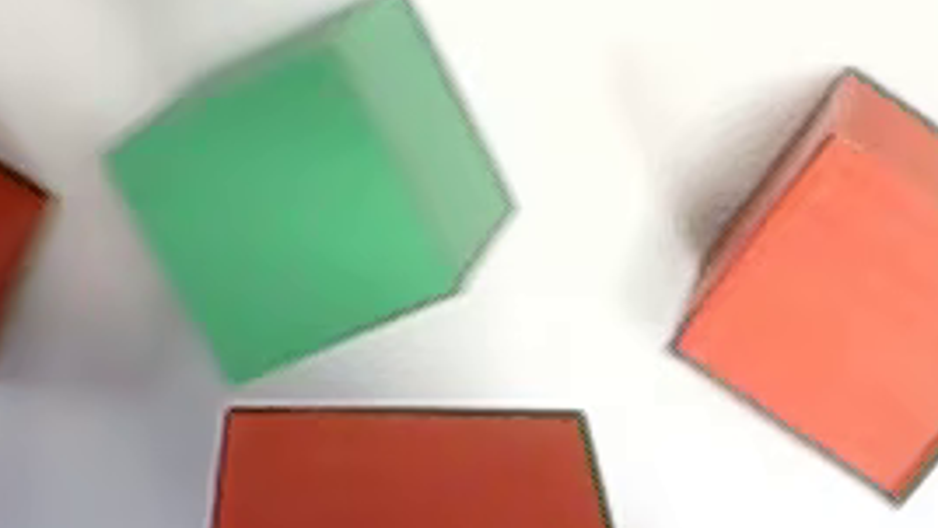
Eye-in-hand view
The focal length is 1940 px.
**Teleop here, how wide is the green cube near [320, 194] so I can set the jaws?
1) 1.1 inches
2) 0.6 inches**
1

